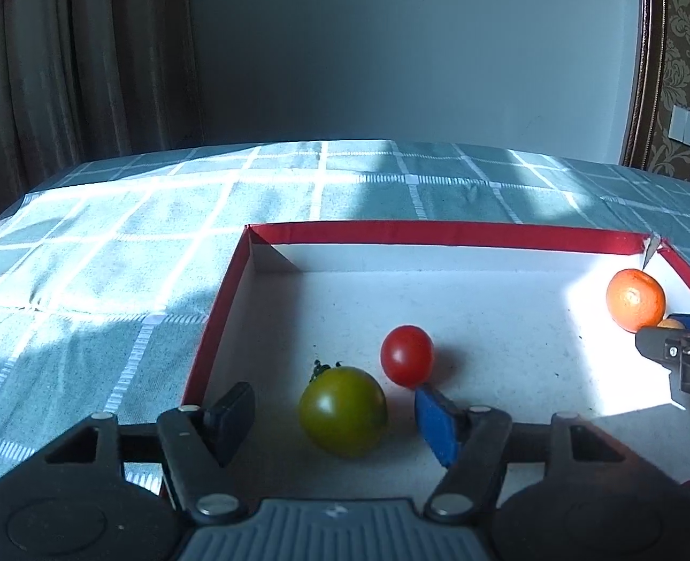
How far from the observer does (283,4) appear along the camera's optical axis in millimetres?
899

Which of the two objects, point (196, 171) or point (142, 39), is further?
point (142, 39)

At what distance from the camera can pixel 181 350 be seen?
20.0 cm

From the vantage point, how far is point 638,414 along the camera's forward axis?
0.16m

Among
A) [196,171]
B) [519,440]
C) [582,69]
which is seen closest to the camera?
[519,440]

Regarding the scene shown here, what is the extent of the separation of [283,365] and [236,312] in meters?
0.04

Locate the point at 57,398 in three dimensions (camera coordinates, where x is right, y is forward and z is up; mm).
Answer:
(-153, 164, -62)

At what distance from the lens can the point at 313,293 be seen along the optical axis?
24.0cm

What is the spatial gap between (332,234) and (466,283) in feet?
0.30

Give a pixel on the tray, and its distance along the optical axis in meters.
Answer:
(432, 234), 0.253 meters

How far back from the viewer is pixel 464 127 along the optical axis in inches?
39.03

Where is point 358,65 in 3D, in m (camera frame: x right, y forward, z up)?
(0.039, 0.963, 0.580)

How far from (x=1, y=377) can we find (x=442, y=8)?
1099 mm

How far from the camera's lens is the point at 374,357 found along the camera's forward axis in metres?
0.20

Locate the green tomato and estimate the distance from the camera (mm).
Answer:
(342, 412), 132 mm

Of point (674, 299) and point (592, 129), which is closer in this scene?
point (674, 299)

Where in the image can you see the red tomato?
[406, 356]

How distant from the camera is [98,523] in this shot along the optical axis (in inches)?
1.80

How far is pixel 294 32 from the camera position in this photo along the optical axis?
944 mm

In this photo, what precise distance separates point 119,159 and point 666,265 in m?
0.67
